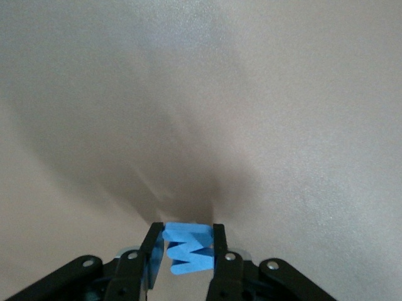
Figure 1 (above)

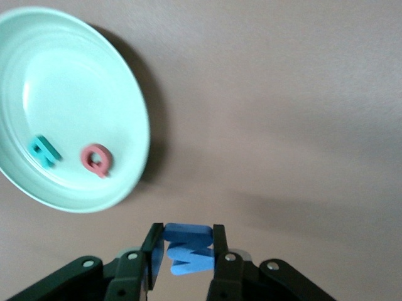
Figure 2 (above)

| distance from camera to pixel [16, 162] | 0.278 m |
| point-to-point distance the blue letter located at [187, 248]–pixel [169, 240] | 0.014 m |
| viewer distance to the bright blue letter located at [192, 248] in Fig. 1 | 0.155 m |
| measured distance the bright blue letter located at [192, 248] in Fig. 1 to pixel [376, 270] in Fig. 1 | 0.126 m |
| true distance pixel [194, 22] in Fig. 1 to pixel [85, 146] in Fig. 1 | 0.110 m |
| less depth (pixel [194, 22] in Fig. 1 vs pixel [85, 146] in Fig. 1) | pixel [194, 22] in Fig. 1 |
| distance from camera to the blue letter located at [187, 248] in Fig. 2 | 0.156 m |
